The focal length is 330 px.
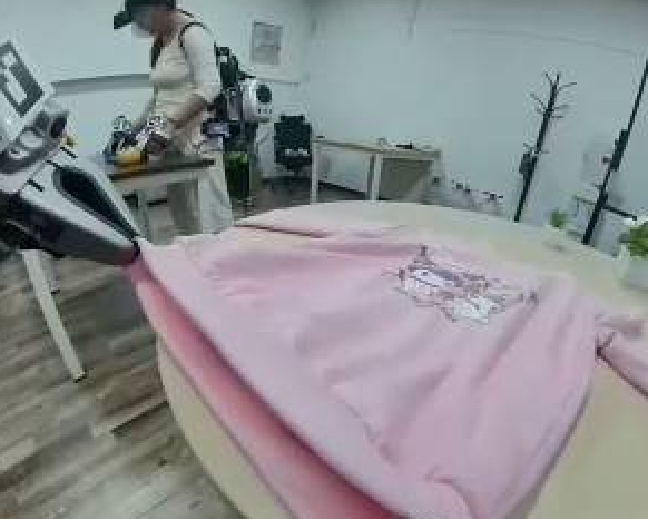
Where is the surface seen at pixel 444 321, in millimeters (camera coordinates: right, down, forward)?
(112, 56, 298)

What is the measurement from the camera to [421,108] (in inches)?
149.72

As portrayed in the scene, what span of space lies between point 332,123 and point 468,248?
4815 millimetres

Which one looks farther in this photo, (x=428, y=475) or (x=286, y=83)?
(x=286, y=83)

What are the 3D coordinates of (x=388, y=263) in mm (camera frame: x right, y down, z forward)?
(81, 4, 432)

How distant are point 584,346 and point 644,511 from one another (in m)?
0.183

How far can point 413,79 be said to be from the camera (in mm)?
3862

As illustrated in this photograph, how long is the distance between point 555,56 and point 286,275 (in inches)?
143.42

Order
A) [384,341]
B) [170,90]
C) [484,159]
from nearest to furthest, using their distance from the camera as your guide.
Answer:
[384,341], [170,90], [484,159]

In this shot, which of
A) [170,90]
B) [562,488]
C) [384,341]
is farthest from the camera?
[170,90]

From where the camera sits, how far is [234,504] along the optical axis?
137 mm

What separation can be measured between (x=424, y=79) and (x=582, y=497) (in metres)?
4.352

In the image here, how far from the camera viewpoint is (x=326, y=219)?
2.027 ft

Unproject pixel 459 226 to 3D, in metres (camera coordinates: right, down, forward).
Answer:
(0.289, -0.083, 0.707)

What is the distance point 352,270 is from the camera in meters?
0.393

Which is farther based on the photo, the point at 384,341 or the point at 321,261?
the point at 321,261

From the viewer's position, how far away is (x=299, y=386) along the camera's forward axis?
0.629 ft

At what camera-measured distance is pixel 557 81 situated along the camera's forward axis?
2542 millimetres

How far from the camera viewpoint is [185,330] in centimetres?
24.7

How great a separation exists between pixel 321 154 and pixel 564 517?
5.266 meters

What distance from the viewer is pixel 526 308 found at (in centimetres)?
32.8

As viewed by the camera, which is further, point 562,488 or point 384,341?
point 384,341

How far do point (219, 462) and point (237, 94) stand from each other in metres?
1.896
